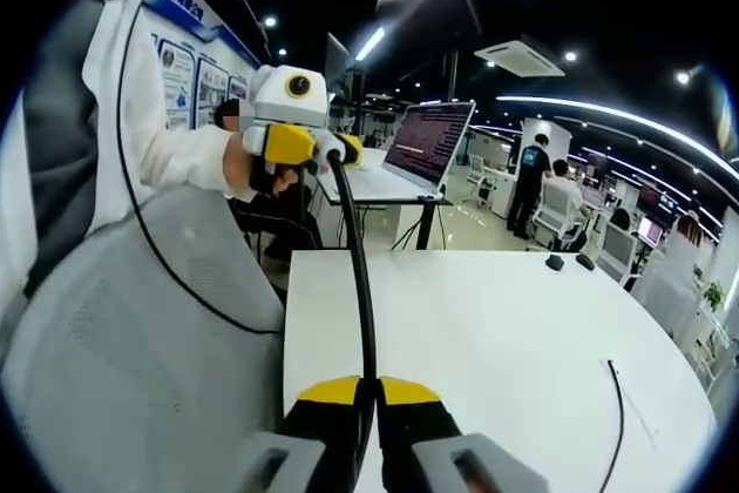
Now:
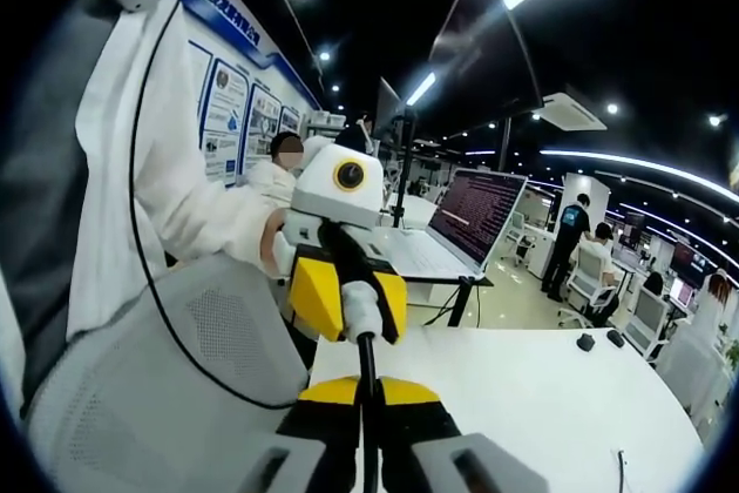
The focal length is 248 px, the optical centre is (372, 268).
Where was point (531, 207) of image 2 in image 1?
[491, 152]
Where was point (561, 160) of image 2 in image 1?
[518, 105]
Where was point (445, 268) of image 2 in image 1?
[403, 191]
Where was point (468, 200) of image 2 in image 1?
[421, 131]
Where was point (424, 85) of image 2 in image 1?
[372, 39]
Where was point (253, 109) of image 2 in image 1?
[201, 83]
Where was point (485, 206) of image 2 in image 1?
[437, 133]
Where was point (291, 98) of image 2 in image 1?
[238, 67]
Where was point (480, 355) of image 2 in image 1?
[449, 272]
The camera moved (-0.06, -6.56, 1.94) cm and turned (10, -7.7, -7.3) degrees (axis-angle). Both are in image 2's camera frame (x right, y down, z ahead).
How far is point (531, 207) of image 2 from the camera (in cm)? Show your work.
Match in image 1: (491, 152)
Lens distortion: too large to triangulate
Depth by eye ≈ 477.4 cm
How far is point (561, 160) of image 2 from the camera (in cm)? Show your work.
Match in image 1: (518, 105)
Lens distortion: too large to triangulate
Depth by eye ≈ 413.6 cm
